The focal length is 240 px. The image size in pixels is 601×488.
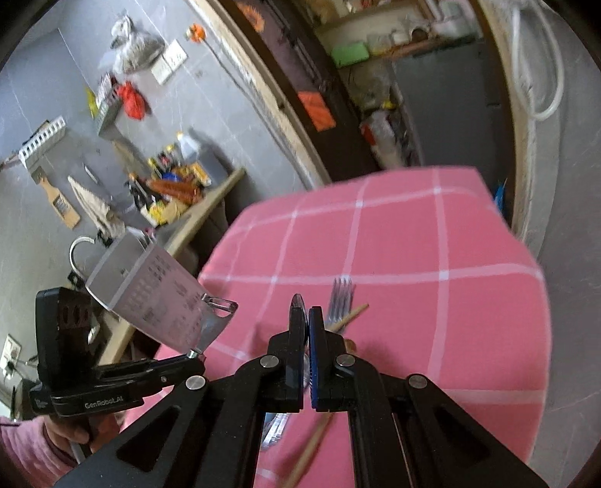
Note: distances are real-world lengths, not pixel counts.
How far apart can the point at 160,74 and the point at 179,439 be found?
37.52 inches

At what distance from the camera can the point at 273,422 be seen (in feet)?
0.514

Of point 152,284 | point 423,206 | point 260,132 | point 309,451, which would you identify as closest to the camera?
point 309,451

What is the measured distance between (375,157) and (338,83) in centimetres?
56.5

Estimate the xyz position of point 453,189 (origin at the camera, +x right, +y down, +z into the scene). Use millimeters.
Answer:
(170, -63, 218)

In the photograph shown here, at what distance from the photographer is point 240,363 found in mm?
232

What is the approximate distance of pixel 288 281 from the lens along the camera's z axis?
28.4 cm

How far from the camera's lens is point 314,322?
10.3 cm

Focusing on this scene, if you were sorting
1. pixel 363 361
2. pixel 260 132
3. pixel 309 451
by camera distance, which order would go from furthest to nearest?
pixel 260 132 → pixel 309 451 → pixel 363 361

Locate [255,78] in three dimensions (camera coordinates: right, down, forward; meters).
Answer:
(-0.131, -0.487, 0.560)

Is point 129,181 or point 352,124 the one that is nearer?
point 129,181

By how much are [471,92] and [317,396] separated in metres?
1.078

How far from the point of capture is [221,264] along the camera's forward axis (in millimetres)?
394

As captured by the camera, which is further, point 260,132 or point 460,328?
point 260,132

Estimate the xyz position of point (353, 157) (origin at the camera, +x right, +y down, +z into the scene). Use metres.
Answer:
(0.332, -0.546, 1.394)

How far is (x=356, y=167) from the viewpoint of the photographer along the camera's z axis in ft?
4.679

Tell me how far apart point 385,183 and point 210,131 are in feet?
2.262

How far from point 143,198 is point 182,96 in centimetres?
45.8

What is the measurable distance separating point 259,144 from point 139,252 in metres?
0.552

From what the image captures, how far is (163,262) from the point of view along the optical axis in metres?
0.270

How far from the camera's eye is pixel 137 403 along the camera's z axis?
106mm

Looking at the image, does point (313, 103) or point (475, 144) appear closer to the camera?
point (475, 144)

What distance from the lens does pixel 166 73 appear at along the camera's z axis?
556mm
